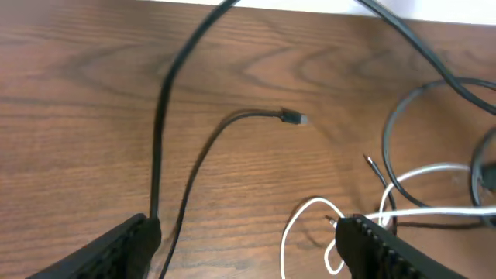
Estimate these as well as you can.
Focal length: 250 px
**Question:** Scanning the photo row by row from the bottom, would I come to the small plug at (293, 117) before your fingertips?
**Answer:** no

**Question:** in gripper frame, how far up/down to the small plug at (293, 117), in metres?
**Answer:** down: 0.054 metres

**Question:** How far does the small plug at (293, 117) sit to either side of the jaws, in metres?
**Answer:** right: 0.061 metres

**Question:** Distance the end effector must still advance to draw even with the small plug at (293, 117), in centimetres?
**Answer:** about 25.8 centimetres

